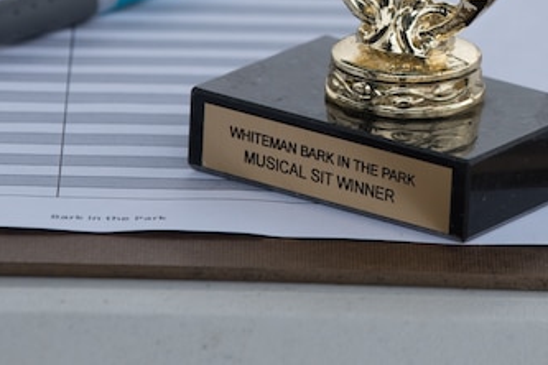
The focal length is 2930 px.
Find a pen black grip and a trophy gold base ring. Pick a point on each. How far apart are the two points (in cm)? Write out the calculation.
Pen black grip: pixel (41, 9), depth ≈ 90.7 cm
Trophy gold base ring: pixel (405, 83), depth ≈ 80.0 cm
Gap across the image ≈ 11.7 cm
Depth gap = 90.7 - 80.0 = 10.7 cm
Straight-line distance = sqrt(gap across the image^2 + depth gap^2) = sqrt(11.7^2 + 10.7^2) = 15.9 cm
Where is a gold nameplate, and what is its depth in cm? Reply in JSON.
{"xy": [326, 170], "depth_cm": 79.8}
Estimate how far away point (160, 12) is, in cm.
94.1
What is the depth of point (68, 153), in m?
0.832
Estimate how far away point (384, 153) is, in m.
0.787
